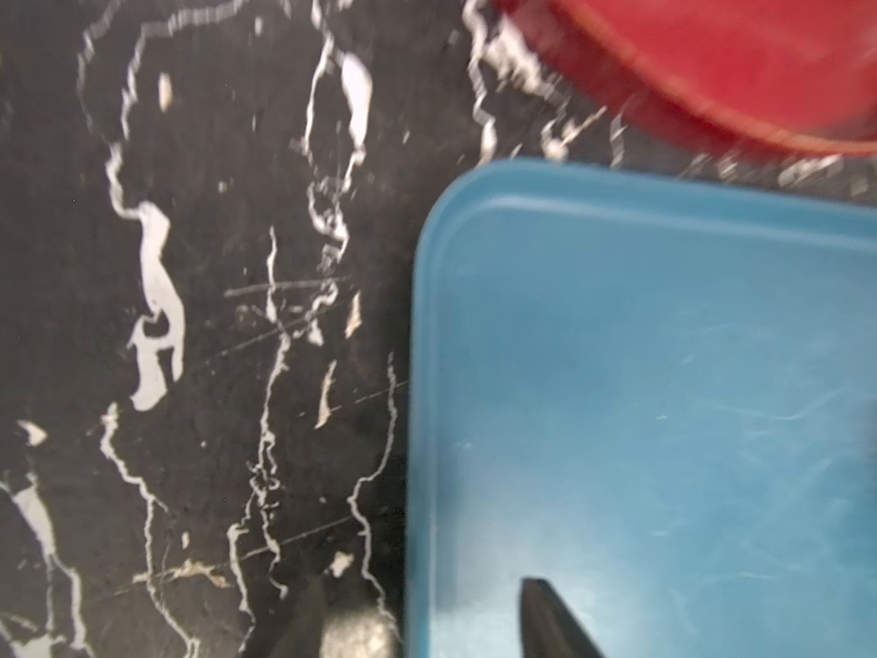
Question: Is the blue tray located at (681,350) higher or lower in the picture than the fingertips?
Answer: The blue tray located at (681,350) is higher in the picture.

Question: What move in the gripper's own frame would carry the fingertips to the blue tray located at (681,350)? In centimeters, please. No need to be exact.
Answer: 9 centimeters right, 2 centimeters up and 7 centimeters forward in the hand's frame.

